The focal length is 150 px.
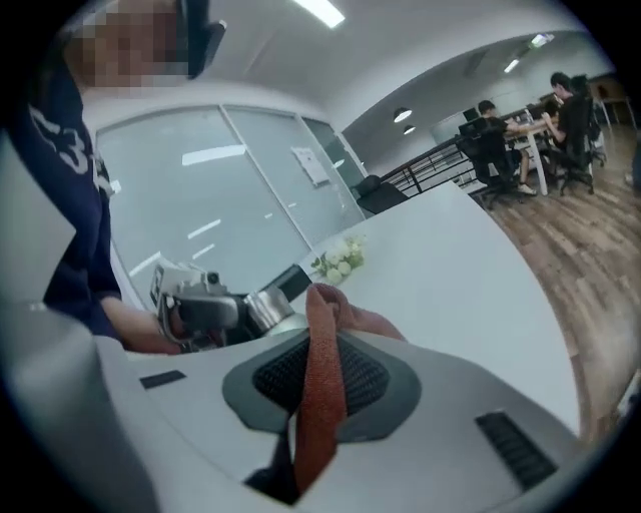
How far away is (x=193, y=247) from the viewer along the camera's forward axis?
703 mm

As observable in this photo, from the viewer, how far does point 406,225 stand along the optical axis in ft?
1.53

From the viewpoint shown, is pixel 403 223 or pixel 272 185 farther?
pixel 272 185

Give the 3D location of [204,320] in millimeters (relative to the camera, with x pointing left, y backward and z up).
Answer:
(111, -115, -60)

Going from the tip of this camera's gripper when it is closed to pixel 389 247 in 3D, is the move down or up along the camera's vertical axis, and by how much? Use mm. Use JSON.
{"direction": "up", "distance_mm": 76}

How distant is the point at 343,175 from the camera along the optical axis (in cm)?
198.9

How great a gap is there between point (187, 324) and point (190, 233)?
2.862 feet

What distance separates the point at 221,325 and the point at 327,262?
11.95 inches

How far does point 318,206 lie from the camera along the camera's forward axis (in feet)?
4.77

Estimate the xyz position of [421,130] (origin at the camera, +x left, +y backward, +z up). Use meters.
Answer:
(-3.444, -3.890, 4.430)

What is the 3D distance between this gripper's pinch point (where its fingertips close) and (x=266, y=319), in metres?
0.05

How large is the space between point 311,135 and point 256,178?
4.139 feet

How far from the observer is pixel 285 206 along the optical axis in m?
1.18

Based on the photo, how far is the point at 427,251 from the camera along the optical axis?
11.05 inches

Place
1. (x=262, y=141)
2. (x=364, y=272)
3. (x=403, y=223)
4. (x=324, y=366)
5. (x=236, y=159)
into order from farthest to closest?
1. (x=262, y=141)
2. (x=236, y=159)
3. (x=403, y=223)
4. (x=364, y=272)
5. (x=324, y=366)

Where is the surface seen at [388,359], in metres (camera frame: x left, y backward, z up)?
(-0.030, -0.061, -0.049)

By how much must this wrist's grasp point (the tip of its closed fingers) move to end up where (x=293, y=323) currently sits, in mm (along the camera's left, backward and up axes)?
(21, -28, -10)

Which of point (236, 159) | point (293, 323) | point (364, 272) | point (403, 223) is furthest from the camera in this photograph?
point (236, 159)

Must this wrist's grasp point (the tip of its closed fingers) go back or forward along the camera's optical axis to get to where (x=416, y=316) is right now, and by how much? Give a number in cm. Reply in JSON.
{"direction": "forward", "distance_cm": 7.3}

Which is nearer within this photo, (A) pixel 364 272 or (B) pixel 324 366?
(B) pixel 324 366

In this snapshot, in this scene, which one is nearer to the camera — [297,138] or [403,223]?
[403,223]

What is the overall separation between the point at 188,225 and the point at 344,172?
2022 mm

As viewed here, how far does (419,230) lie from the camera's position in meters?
0.38

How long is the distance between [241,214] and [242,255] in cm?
28.6

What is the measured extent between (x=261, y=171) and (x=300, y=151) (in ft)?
2.13

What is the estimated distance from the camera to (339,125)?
2.31m

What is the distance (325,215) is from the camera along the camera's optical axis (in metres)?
1.48
